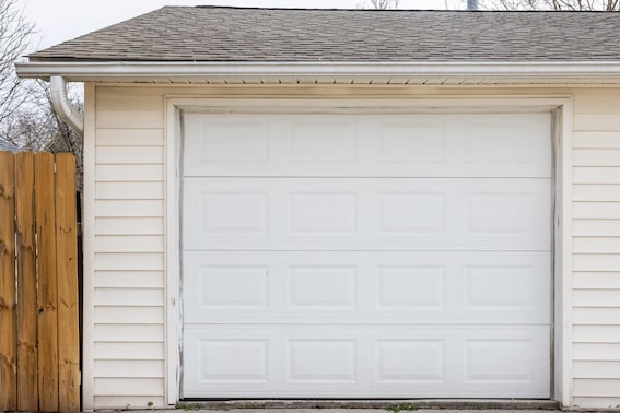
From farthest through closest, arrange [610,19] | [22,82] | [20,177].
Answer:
[22,82], [610,19], [20,177]

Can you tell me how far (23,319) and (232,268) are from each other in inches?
58.4

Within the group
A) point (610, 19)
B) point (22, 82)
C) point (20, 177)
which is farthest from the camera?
point (22, 82)

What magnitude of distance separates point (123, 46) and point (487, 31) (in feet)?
9.60

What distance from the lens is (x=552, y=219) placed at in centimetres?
455

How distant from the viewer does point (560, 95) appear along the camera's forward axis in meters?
4.44

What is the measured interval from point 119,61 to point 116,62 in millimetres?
51

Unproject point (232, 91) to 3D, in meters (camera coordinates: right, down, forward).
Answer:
(-0.56, -0.83, 4.51)

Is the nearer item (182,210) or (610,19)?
(182,210)

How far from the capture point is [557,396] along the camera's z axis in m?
4.50

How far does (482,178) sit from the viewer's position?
4.59 m

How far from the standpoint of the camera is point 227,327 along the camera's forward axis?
4626 mm

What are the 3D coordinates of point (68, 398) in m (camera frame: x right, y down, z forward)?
(-1.69, 1.34, 4.41)

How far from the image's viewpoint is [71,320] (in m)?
4.41

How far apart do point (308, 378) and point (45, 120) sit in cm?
1853

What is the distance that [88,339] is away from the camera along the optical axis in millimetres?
4476

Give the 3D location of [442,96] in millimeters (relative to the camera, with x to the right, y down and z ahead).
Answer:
(958, -795, 4494)

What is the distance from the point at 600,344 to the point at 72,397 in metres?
3.76

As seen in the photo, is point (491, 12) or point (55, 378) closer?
point (55, 378)

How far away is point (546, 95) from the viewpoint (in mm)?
4454

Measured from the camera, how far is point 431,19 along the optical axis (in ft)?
18.9

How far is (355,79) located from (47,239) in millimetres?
2415

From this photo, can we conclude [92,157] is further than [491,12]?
No
